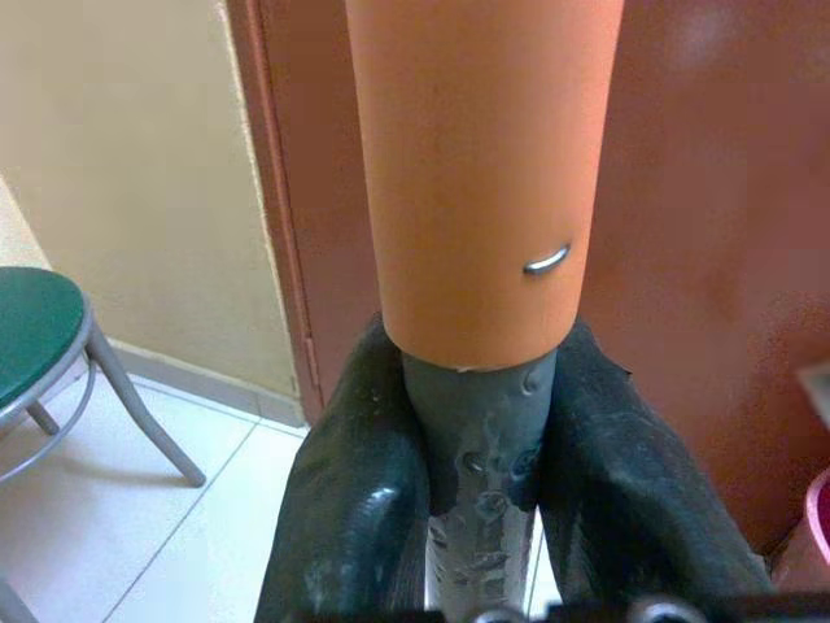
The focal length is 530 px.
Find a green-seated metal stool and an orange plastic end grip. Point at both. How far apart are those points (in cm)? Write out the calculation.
Green-seated metal stool: at (42, 349), depth ≈ 62.3 cm
Orange plastic end grip: at (483, 96), depth ≈ 5.3 cm
Offset in the image plane ≈ 46.2 cm
Depth offset = 62.3 − 5.3 = 57.0 cm
Straight-line distance = √(offset in the image plane² + depth offset²) = √(46.2² + 57.0²) = 73.4 cm
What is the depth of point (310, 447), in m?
0.07
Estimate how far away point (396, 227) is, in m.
0.06
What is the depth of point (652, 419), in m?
0.06
